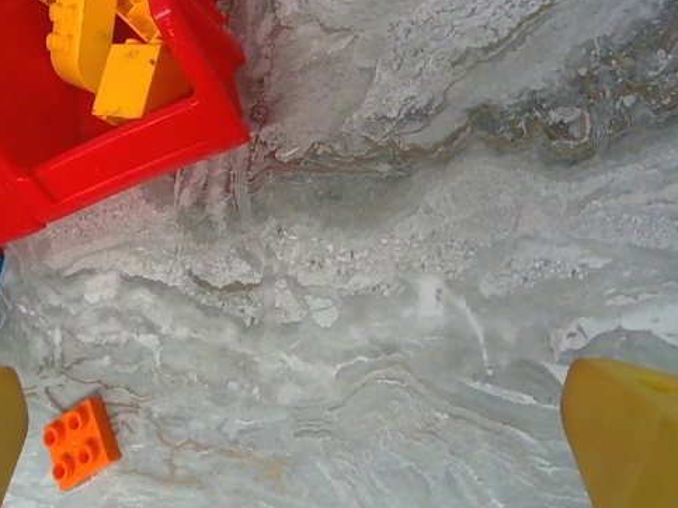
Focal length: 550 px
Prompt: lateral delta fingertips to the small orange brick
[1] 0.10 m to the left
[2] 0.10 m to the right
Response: 1

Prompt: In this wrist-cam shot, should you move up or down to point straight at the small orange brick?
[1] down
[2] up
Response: 1

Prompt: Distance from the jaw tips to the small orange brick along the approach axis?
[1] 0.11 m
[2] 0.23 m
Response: 1

